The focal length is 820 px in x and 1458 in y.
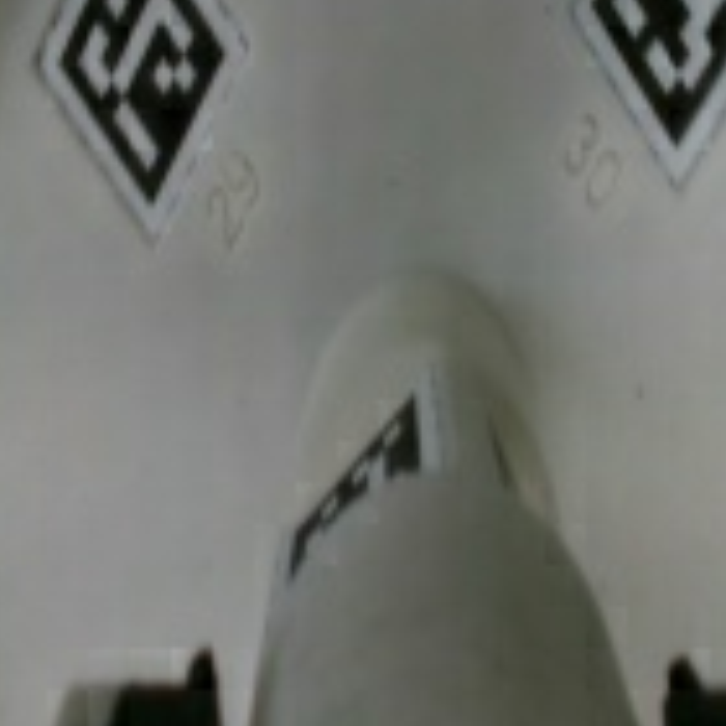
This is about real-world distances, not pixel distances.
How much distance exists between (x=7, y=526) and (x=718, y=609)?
0.415ft

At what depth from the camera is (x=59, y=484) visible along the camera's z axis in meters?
0.15

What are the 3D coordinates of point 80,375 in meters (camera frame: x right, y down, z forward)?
(-0.049, 0.001, 0.145)

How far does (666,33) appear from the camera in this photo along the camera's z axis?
128 millimetres

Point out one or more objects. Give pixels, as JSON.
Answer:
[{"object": "leg", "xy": [433, 567]}]

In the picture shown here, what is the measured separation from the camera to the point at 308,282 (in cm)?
14.0

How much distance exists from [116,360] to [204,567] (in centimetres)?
2.6

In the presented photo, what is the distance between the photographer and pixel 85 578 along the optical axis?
0.496ft

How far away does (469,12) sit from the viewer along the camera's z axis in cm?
13.0

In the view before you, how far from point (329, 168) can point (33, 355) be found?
0.182 ft

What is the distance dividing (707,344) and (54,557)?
11.6cm

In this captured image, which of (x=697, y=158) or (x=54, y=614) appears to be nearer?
(x=697, y=158)

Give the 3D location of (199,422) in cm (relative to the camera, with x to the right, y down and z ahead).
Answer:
(-2.9, 0.6, 14.5)

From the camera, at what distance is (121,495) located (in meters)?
0.15

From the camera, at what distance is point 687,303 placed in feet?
0.44

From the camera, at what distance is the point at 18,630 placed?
0.504ft
